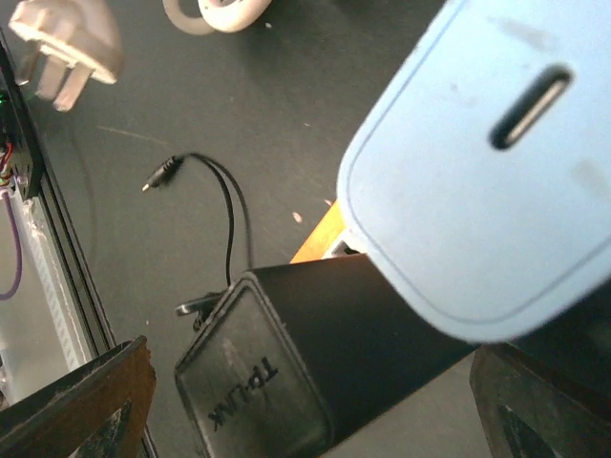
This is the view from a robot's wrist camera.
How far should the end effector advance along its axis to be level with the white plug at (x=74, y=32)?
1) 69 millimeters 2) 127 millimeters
1) 69 millimeters
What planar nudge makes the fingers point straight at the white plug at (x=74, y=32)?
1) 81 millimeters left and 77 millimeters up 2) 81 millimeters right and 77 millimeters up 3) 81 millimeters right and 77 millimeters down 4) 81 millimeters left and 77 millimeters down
1) 81 millimeters left and 77 millimeters up
